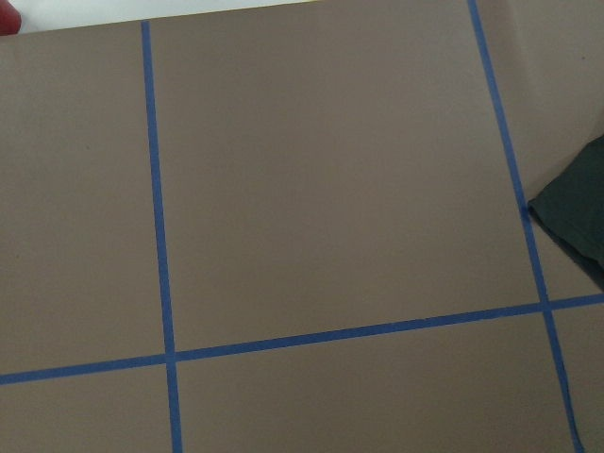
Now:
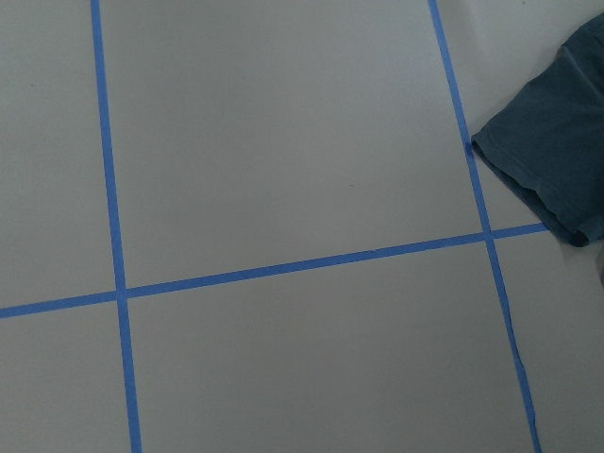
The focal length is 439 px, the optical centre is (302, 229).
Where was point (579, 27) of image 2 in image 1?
out of view
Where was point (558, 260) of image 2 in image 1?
out of view
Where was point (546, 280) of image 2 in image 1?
out of view
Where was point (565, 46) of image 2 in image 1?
out of view
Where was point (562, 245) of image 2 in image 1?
out of view
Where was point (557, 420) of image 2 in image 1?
out of view
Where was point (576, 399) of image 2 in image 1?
out of view
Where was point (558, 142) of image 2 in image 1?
out of view
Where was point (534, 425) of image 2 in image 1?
out of view
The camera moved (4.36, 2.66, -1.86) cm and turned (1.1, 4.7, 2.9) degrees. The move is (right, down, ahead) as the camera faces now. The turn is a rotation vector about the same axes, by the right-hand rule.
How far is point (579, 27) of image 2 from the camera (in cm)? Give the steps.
In image 1: out of view, so can't triangulate
Estimated depth ≈ 54.5 cm
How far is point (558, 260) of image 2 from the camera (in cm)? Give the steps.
In image 1: out of view, so can't triangulate
Estimated depth ≈ 49.5 cm
